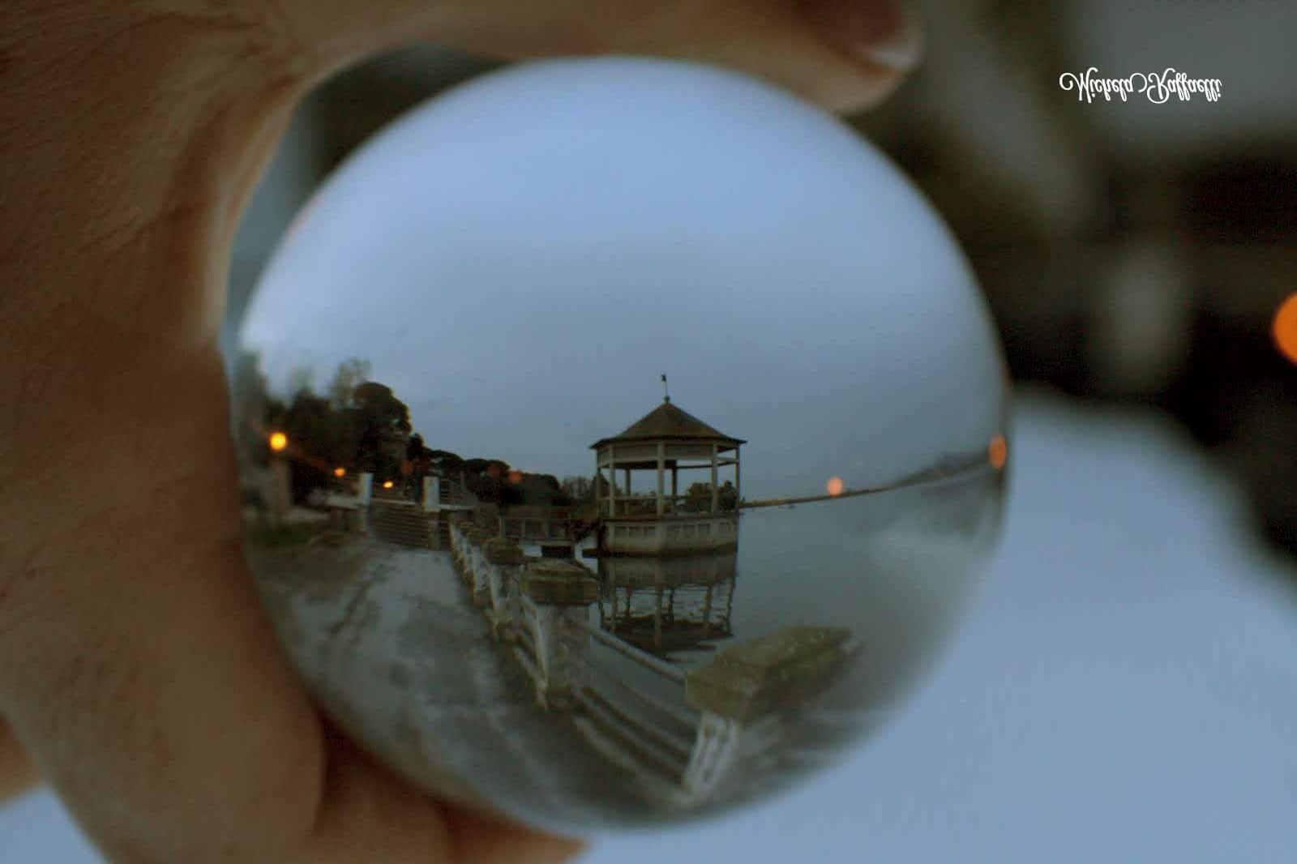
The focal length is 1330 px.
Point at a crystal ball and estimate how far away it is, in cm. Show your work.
Position in the image: (616, 442)
Opposite edges: (326, 712), (901, 178)
Size in pixels = √((901 - 326)² + (712 - 178)²) = 785 px
True size ≈ 8.0 cm
Depth = focal length · true size / size in pixels = 1330 · 8.0 / 785 = 13.6 cm
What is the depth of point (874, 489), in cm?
13.5
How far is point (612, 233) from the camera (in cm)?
13.1
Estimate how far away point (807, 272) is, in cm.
13.4
